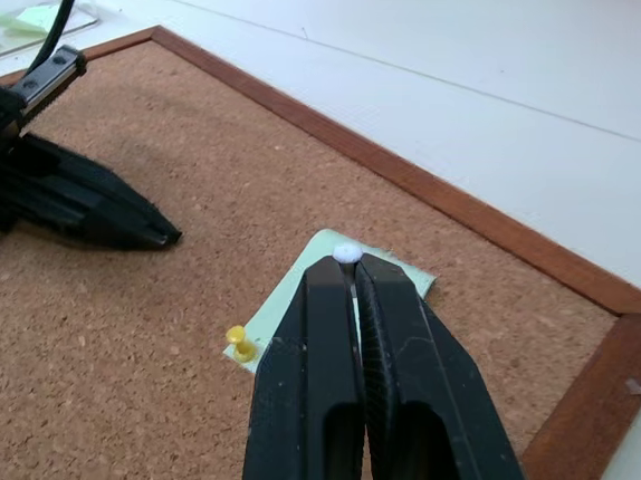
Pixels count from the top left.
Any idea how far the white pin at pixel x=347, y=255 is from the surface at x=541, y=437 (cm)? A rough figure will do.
9
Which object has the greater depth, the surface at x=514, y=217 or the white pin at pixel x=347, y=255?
surface at x=514, y=217
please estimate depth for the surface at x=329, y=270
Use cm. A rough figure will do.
9
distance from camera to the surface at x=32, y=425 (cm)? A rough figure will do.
14
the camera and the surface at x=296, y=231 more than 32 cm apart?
No.
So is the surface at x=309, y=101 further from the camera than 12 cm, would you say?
Yes.
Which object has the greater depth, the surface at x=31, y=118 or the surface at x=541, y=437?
surface at x=31, y=118
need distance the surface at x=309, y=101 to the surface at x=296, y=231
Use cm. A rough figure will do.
13
